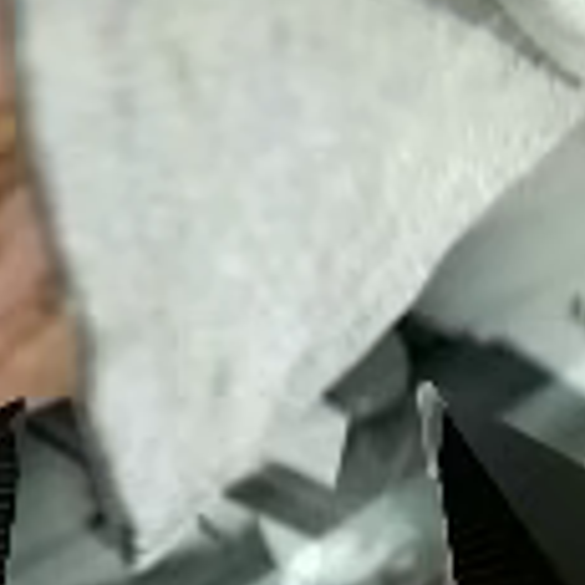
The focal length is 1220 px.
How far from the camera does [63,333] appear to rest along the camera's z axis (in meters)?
0.189

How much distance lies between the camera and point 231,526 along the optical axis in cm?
30.3

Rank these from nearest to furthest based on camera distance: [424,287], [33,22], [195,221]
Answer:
[33,22] < [195,221] < [424,287]

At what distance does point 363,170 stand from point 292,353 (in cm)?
4.2

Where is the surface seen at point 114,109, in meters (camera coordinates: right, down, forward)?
(-0.024, -0.025, 0.164)

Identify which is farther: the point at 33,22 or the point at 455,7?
the point at 455,7

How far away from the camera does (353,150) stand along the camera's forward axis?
0.224m

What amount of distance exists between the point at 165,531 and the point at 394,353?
0.099 m

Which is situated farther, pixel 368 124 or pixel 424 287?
pixel 424 287

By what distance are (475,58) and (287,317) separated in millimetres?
64

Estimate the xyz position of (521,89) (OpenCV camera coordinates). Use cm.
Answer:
(5.0, -4.5, 27.0)

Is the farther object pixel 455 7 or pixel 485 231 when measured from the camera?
pixel 485 231

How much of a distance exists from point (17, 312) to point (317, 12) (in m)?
0.066

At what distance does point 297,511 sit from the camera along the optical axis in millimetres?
326

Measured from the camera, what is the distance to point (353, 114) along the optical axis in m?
0.217

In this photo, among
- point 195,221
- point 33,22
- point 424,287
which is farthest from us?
point 424,287

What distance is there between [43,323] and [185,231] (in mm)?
27

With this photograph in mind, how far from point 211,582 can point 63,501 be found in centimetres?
7.5

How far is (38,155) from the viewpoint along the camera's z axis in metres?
0.159

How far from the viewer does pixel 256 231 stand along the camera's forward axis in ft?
0.694

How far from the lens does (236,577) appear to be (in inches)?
12.22

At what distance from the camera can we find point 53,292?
181mm

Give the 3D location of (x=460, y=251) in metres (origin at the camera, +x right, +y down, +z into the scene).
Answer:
(0.042, -0.010, 0.307)
